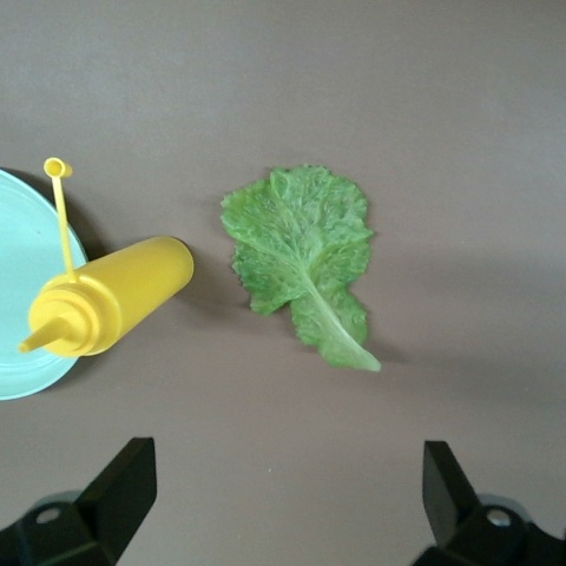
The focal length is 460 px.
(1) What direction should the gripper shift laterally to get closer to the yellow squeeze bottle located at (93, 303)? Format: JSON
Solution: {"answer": "left"}
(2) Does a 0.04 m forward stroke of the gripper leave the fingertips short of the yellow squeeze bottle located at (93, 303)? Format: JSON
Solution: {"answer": true}
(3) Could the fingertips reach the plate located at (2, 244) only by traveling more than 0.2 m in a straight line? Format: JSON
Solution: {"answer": true}
